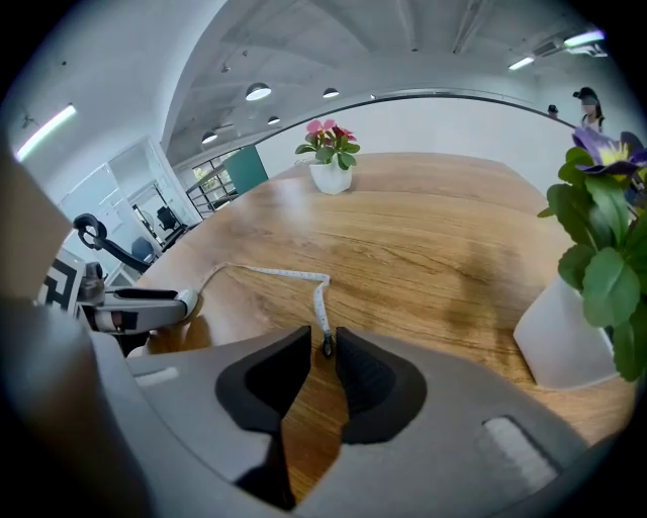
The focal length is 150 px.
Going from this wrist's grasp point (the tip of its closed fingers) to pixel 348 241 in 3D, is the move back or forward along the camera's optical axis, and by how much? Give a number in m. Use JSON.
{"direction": "forward", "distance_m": 0.079}

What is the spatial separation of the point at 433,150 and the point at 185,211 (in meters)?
4.335

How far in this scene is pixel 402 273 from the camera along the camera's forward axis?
13.3cm

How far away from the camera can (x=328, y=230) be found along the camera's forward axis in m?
0.216

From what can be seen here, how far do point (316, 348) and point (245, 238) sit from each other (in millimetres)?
233

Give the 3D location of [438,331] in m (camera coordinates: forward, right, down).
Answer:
(0.087, 0.082, 0.056)

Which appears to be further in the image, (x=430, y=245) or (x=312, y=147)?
(x=312, y=147)

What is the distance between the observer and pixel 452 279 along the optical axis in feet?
0.367

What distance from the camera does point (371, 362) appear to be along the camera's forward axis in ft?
0.217

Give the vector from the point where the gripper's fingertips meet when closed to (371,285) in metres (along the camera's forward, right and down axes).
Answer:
(0.026, 0.050, -0.024)

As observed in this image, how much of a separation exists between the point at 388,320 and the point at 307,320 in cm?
6.5

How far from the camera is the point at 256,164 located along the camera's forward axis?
100.2 centimetres

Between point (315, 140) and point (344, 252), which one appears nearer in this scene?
point (344, 252)

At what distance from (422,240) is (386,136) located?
62.6cm

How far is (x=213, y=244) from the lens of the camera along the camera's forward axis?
0.942ft

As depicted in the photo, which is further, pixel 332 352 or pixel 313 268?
pixel 313 268

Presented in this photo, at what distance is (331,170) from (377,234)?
0.168m

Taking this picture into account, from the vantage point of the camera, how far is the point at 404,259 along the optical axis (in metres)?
0.144

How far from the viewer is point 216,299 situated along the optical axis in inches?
6.46

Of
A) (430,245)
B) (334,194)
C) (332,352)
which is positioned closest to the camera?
(332,352)

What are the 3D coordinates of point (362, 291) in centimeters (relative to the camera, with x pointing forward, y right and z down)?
(13.0, 3.4, 3.4)

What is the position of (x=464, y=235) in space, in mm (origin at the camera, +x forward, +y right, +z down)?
(143, 167, -22)

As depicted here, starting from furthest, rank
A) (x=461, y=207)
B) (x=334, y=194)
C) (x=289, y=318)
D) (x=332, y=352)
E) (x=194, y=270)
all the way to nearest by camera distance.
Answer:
1. (x=334, y=194)
2. (x=194, y=270)
3. (x=461, y=207)
4. (x=289, y=318)
5. (x=332, y=352)

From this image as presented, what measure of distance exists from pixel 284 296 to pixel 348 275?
0.067m

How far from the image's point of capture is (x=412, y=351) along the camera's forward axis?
0.066 metres

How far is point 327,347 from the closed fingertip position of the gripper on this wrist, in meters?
0.022

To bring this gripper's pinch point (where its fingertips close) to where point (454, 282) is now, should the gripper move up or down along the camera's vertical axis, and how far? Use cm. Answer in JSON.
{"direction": "up", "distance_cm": 2.7}
